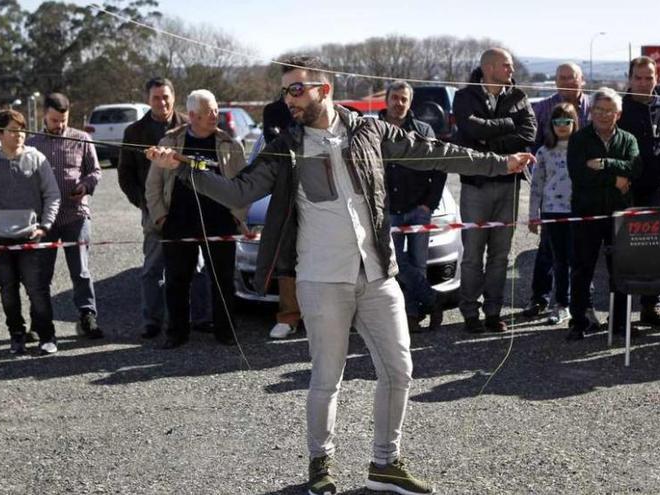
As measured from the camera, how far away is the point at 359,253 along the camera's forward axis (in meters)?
4.65

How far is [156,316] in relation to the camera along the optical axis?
27.7 feet

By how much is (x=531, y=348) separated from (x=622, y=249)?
0.98 m

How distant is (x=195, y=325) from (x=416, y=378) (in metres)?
2.36

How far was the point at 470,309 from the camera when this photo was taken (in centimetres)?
830

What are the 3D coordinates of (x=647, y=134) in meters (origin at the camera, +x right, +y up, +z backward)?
(2.51, 0.89, -8.17)

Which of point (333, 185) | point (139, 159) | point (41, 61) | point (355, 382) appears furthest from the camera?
point (41, 61)

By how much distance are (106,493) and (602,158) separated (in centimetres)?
457

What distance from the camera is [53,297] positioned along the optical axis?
33.7 feet

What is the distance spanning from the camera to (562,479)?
4929mm

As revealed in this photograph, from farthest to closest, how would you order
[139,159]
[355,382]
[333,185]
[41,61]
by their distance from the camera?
[41,61] > [139,159] > [355,382] > [333,185]

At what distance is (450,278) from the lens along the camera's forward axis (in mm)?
9112

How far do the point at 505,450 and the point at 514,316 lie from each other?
3675 mm

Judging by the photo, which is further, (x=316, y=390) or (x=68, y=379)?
(x=68, y=379)

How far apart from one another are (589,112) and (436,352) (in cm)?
279

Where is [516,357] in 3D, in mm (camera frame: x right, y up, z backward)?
(1338, -789, -7408)

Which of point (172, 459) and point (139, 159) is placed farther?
point (139, 159)

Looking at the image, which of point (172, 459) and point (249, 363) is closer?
point (172, 459)

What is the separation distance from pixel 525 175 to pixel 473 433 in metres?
2.86

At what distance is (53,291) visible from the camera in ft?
34.8

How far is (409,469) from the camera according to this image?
5.10m

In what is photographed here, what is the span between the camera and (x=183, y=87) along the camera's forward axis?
75.7 feet

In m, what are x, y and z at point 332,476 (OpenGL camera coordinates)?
(0.01, -1.08, -4.84)
